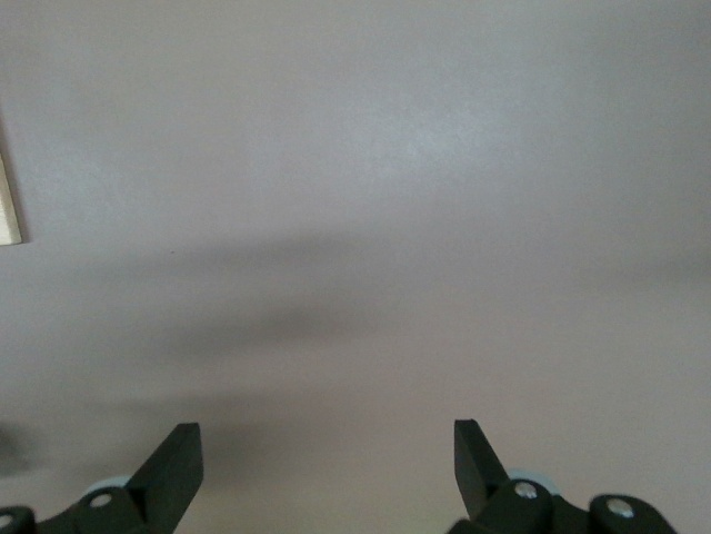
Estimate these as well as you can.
How far away does point 121,337 sit from the point where this was shot, in cm? Digits only.
Answer:
55.7
How far into the scene is point 334,389, counting from the camera, in cm? Digits only.
Answer:
57.0
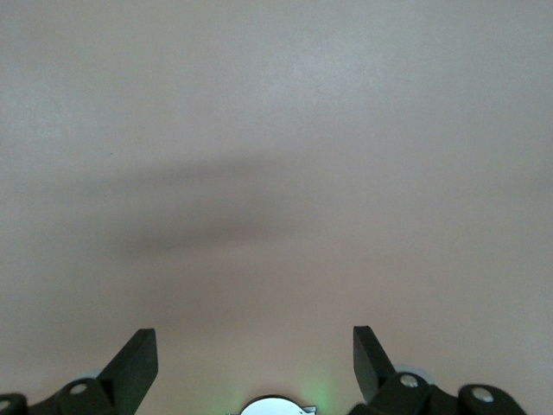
How far away does point 226,269 sit from the point where this was shot, in cm? Digits only.
Answer:
59.2
How far into the scene is point 367,226, counting from the camera, in cm? Digits only.
Answer:
57.5
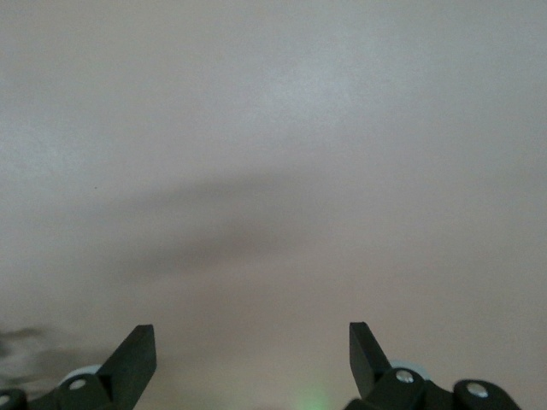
How far away does point 53,338 sit from the point where this was shot, in cm? Digits only.
Answer:
61.0
How far into the scene is point 334,118, counting from the camera, in cm? Digits only.
Answer:
53.4
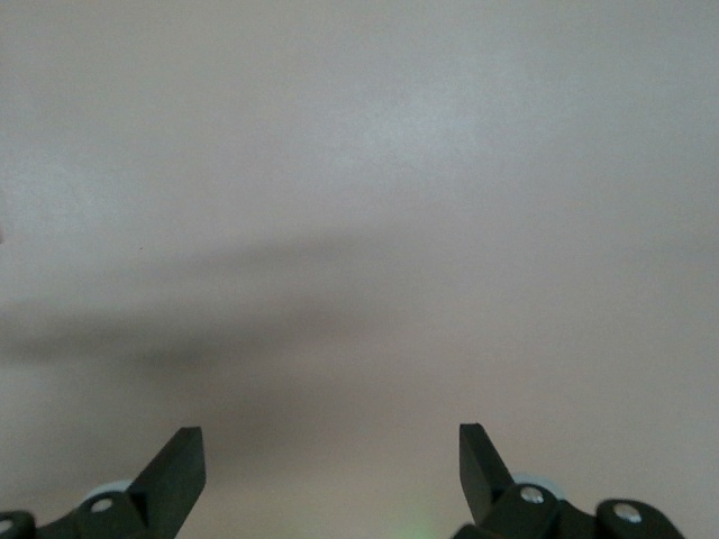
How far away does point 226,67 sit from the point where this was shot, in cm? Digits only.
Answer:
51.5
How far into the scene is point 475,118, counting from the camera, in cm? Digits only.
Answer:
53.0
